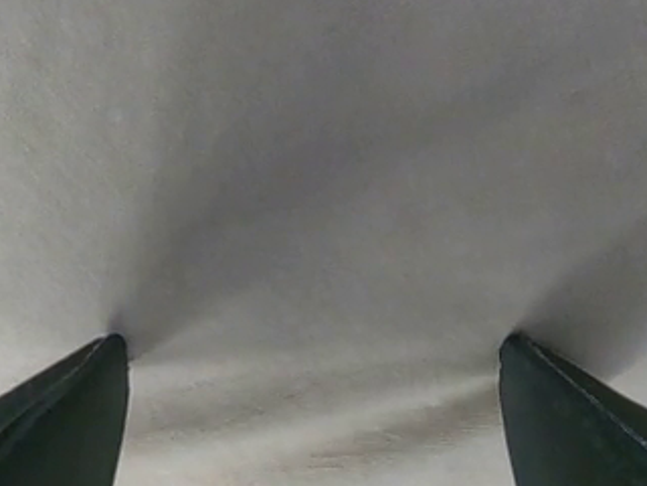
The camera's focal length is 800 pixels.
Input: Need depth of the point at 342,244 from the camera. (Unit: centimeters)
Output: approximately 13.4 cm
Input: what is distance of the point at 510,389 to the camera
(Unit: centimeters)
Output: approximately 14.4 cm
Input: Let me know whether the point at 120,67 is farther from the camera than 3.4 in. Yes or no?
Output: yes
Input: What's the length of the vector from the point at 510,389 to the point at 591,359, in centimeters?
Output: approximately 1.9 cm
